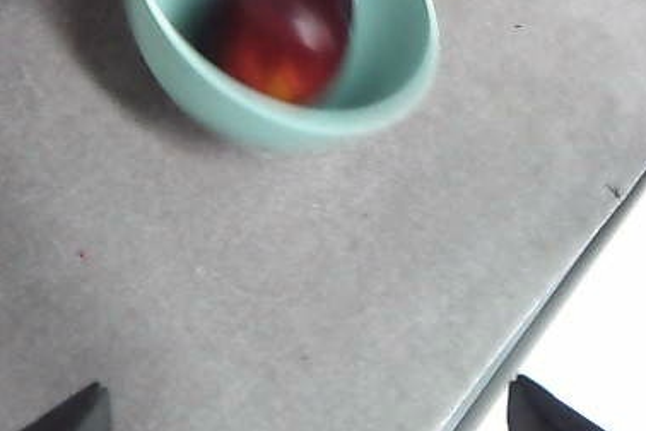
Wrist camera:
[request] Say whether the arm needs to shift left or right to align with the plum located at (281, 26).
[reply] left
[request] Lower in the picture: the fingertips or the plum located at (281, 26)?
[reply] the fingertips
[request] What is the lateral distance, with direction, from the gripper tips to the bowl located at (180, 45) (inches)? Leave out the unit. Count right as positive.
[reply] -1.8
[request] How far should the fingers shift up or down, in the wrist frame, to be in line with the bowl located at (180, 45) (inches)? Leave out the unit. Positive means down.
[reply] -1.3
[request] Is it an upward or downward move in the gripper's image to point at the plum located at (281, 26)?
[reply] up
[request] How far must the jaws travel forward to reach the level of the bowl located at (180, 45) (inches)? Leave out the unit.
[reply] 6.5
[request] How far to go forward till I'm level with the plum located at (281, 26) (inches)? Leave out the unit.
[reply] 7.6
